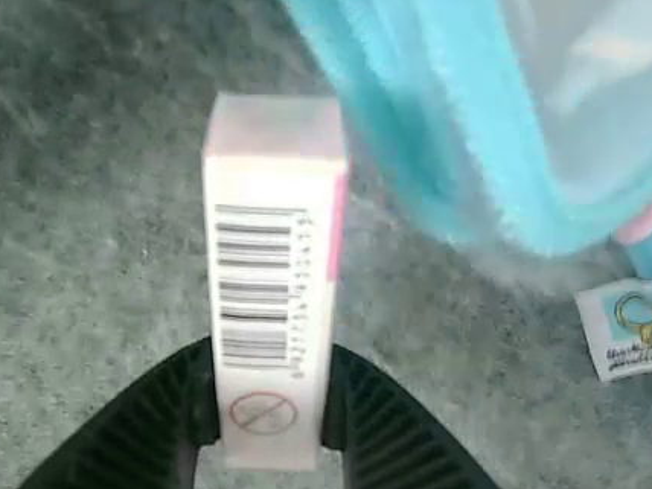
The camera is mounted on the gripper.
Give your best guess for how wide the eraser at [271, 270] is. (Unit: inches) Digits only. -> 0.7
